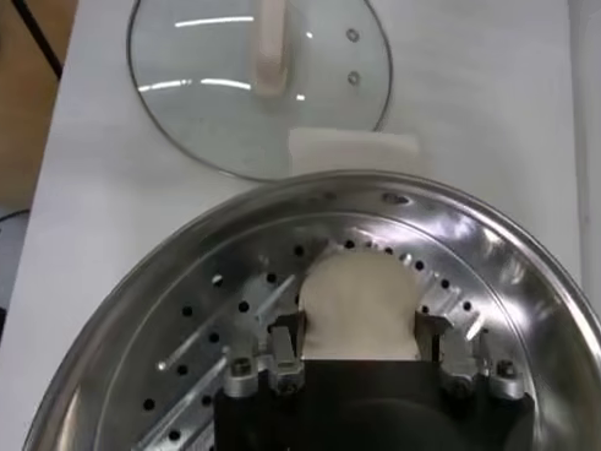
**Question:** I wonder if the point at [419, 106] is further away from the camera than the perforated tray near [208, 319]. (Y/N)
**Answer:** Y

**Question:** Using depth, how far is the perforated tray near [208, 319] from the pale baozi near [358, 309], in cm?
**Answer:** Close to 9.3 cm.

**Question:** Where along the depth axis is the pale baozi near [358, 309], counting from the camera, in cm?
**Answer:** Somewhere near 23.2 cm.

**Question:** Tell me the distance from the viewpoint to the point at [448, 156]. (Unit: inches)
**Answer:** About 17.7 in from the camera.

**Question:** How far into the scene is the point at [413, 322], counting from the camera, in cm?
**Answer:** Roughly 22.7 cm from the viewpoint.

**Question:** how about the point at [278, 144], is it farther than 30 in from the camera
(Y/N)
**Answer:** N

